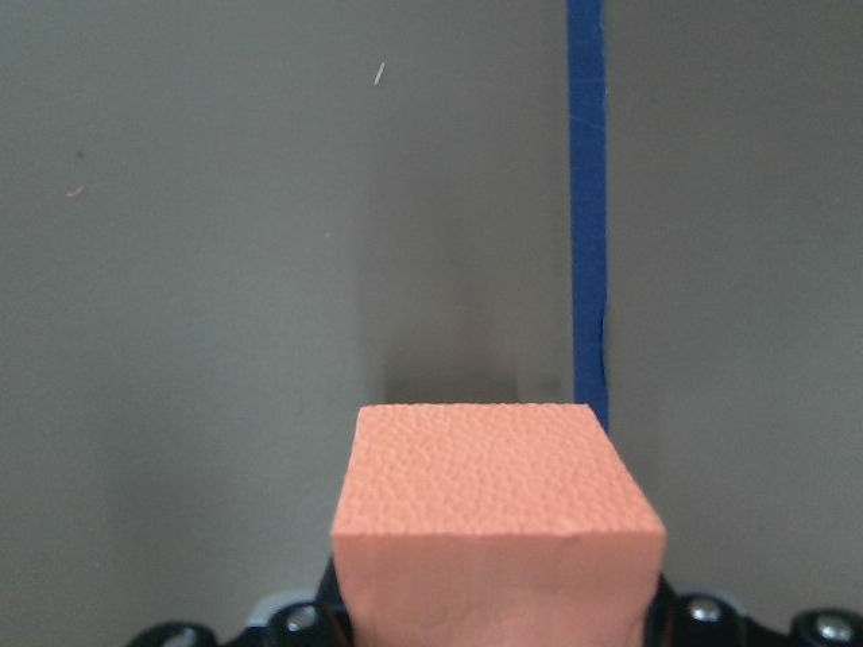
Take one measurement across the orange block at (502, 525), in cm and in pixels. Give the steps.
True size ≈ 6.0 cm
Edge pixels: (333, 525), (662, 525)
Size in pixels = 662 − 333 = 329 px
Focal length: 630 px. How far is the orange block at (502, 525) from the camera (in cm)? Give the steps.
Depth = focal length × true size / size in pixels = 630 × 6.0 / 329 = 11.5 cm
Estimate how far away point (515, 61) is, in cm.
16.7
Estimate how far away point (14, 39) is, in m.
0.17
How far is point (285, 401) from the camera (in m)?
0.18
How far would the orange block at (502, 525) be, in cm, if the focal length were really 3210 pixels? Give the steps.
Depth = focal length × true size / size in pixels = 3210 × 6.0 / 329 = 58.5 cm
